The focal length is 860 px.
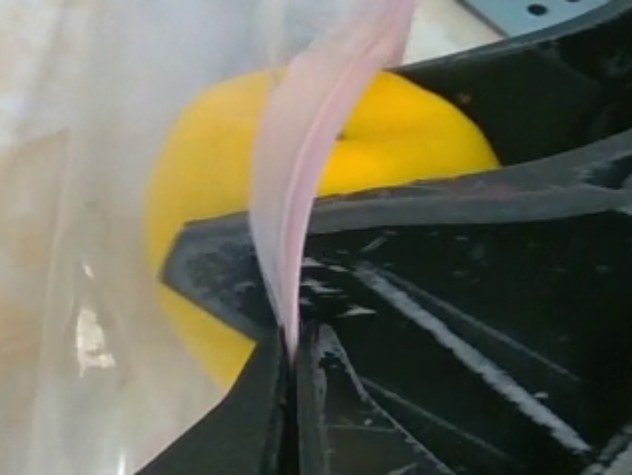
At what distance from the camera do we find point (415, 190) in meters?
0.142

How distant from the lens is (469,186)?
139 mm

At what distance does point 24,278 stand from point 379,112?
0.309 ft

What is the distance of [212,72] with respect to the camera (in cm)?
25.3

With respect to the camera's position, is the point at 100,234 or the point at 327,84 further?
the point at 100,234

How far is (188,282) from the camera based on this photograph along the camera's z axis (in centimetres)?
15.8

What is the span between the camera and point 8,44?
0.698 ft

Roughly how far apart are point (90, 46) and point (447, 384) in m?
0.138

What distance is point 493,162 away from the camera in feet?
0.617

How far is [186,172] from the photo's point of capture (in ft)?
0.577

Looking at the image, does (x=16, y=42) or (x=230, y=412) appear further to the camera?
(x=16, y=42)

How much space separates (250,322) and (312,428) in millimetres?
60

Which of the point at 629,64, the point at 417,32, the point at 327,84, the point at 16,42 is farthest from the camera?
the point at 417,32

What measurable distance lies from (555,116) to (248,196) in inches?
3.22

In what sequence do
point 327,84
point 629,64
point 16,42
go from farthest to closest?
point 16,42 > point 629,64 > point 327,84

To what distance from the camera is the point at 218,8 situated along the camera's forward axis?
0.259 meters

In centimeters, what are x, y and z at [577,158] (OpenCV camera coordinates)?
(4.0, -1.2, 13.4)

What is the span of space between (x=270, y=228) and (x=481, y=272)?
0.037 m

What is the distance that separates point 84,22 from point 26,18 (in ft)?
0.053

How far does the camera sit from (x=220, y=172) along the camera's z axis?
0.555ft

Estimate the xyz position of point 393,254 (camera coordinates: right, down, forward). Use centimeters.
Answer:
(1.3, 0.3, 14.2)

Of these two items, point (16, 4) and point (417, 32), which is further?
point (417, 32)

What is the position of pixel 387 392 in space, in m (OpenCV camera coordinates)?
(0.012, 0.027, 0.152)
